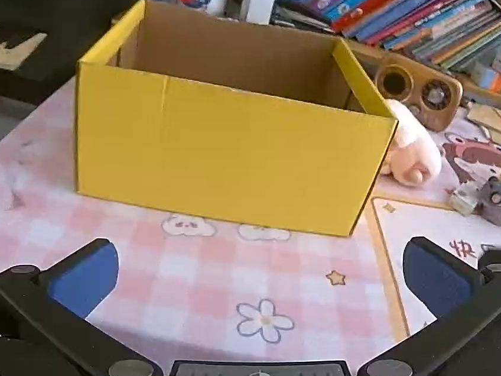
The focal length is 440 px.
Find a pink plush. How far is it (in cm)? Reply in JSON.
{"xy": [413, 160], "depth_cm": 46.1}
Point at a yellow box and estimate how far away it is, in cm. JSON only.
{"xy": [202, 114], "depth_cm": 31.4}
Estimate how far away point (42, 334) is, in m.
0.067
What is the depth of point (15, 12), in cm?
60.7
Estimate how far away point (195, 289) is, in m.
0.294
